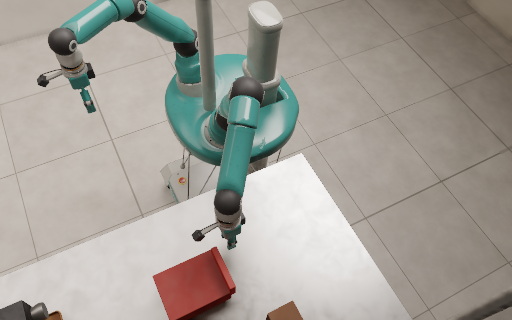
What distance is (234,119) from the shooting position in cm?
107.3

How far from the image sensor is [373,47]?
10.326 feet

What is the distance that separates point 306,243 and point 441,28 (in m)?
2.650

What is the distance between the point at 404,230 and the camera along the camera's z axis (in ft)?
7.785

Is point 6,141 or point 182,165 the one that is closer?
point 182,165

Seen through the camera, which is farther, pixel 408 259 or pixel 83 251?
pixel 408 259

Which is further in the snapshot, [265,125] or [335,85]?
[335,85]

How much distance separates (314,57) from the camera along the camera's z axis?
3061 millimetres

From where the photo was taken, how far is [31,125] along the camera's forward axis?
262.1 cm

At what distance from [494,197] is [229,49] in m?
1.948

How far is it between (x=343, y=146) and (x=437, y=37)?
1314 millimetres

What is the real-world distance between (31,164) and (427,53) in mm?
2744

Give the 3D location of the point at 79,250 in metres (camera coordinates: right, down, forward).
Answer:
(-0.530, 0.272, 1.295)

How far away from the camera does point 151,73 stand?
2899 mm

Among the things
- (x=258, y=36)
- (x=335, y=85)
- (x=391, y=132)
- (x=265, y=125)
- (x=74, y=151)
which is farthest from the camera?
(x=335, y=85)

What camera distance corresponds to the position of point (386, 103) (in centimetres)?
286.3

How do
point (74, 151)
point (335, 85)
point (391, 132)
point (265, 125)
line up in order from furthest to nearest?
point (335, 85) > point (391, 132) > point (74, 151) > point (265, 125)

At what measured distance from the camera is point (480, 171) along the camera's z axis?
260.9 cm

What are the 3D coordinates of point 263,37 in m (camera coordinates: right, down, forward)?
(0.025, -0.413, 1.455)

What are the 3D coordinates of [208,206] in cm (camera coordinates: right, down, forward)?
(-15.4, 15.0, 139.6)

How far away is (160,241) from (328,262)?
518mm

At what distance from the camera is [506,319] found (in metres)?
1.170

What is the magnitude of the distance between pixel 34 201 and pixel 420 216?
7.007 feet
